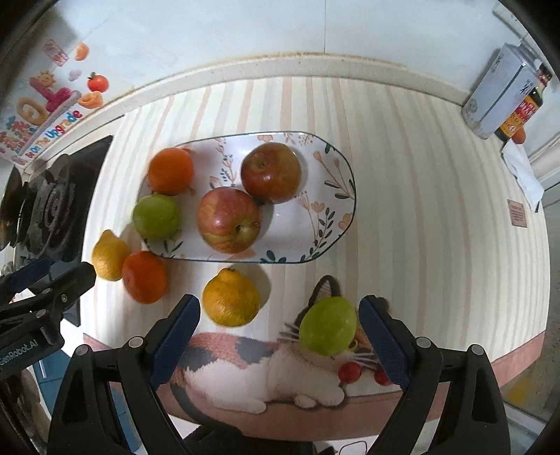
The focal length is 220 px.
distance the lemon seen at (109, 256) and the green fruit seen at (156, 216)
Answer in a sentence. The distance is about 95 mm.
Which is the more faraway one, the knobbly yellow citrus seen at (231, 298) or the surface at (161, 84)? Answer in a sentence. I'd go with the surface at (161, 84).
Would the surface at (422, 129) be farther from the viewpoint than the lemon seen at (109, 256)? Yep.
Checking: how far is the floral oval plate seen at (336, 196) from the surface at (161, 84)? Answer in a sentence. I get 380 mm.
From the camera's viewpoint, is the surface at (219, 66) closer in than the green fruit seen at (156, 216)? Nope.
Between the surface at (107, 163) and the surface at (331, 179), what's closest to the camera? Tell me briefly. The surface at (331, 179).
